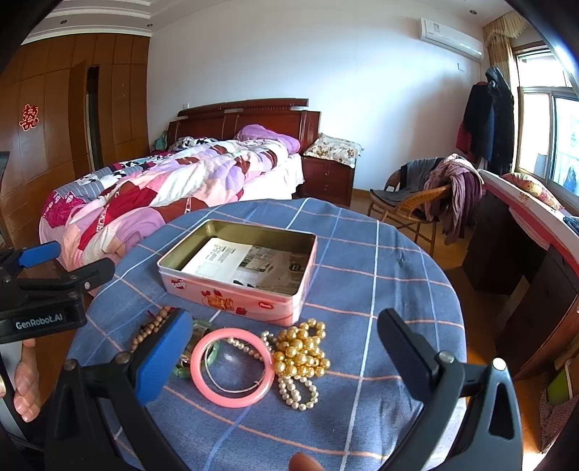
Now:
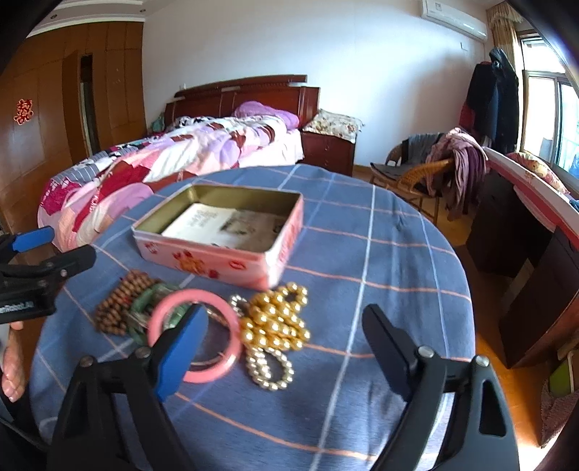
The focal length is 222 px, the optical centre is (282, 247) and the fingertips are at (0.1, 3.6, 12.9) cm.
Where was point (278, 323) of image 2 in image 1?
[305, 355]
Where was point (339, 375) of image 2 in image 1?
[356, 395]
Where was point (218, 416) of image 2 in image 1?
[261, 434]
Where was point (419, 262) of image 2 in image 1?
[419, 296]
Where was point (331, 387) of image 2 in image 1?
[350, 405]
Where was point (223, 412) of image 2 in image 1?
[264, 430]
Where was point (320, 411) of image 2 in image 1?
[343, 424]
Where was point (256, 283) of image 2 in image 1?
[281, 320]
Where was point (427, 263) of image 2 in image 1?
[426, 296]
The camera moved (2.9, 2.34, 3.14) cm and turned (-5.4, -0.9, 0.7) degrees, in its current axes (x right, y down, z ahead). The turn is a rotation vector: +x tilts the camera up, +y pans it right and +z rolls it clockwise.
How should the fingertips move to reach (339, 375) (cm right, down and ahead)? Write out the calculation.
In image 1: (356, 395)
Lens distortion: too large to triangulate
Depth ≈ 14.5 cm
Right of the camera ≈ 4.4 cm
Down from the camera ≈ 9.7 cm
Offset = (right, down, depth) - fingertips = (4.4, 9.7, 14.5) - (0.1, 3.6, 12.9) = (4.3, 6.1, 1.6) cm
Is that point where the fingertips would close? no
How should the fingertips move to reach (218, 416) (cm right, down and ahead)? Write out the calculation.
In image 1: (261, 434)
Lens distortion: too large to triangulate
Depth ≈ 11.3 cm
Right of the camera ≈ -4.3 cm
Down from the camera ≈ 11.4 cm
Offset = (right, down, depth) - fingertips = (-4.3, 11.4, 11.3) - (0.1, 3.6, 12.9) = (-4.4, 7.8, -1.6) cm
Is that point where the fingertips would close? no
